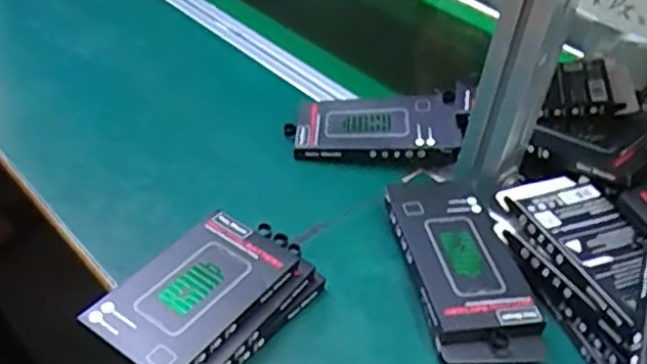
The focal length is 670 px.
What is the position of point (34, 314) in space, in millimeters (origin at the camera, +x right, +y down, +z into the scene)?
(-588, 270, 1347)

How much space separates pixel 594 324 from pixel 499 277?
0.233 ft

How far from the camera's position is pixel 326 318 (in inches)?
19.06

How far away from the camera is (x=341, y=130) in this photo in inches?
25.07

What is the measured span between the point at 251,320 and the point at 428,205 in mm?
185

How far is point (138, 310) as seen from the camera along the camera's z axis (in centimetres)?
42.5

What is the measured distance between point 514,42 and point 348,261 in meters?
0.21

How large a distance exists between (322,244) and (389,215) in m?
0.06

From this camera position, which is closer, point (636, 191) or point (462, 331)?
point (462, 331)

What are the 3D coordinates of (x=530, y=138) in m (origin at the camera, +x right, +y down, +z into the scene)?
(0.177, -0.037, 0.578)

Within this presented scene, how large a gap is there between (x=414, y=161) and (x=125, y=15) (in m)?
0.41

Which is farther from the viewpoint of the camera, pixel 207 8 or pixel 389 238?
pixel 207 8

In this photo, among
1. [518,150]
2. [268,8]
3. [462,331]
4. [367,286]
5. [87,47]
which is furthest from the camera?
[268,8]

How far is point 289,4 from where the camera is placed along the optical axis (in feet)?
3.22

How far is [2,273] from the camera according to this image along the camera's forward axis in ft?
4.29

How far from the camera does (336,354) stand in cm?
45.6

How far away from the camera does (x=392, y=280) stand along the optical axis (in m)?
0.51

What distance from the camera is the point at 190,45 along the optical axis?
76.5cm

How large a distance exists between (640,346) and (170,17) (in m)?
0.63

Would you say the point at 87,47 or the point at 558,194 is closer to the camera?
the point at 558,194

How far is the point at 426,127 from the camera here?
631 millimetres

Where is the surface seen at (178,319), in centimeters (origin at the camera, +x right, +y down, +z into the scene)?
(-9.2, 8.7, 42.1)

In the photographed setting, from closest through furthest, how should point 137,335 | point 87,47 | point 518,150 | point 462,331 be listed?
point 137,335
point 462,331
point 518,150
point 87,47
